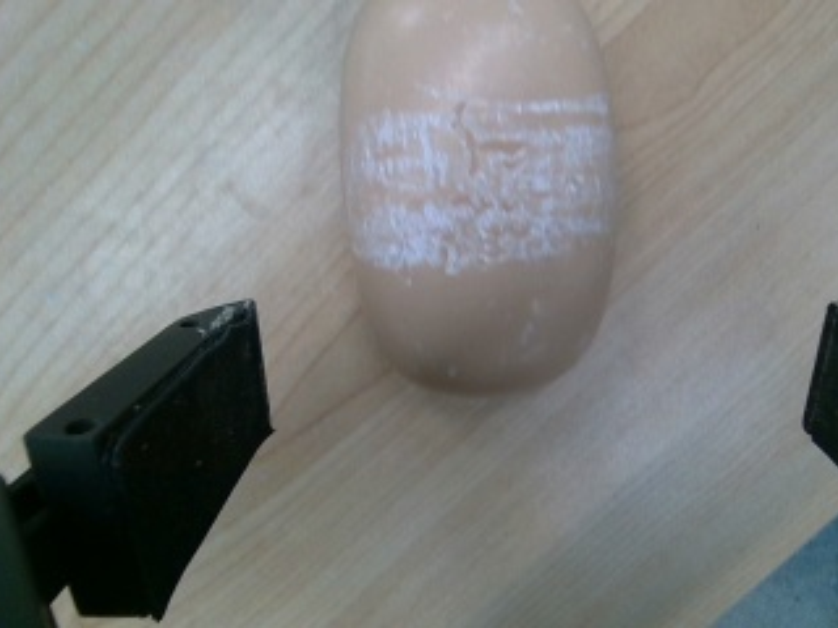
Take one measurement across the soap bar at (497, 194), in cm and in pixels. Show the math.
True size ≈ 5.5 cm
Opposite edges: (344, 194), (614, 194)
Apparent size = 614 − 344 = 270 px
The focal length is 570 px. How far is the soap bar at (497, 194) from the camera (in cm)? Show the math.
Distance = focal length × true size ÷ apparent size = 570 × 5.5 ÷ 270 = 11.6 cm
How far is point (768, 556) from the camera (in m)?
0.160
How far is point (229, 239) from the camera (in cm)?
13.6
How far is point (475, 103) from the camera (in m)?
0.105
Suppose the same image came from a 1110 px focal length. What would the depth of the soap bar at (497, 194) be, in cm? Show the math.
Distance = focal length × true size ÷ apparent size = 1110 × 5.5 ÷ 270 = 22.6 cm
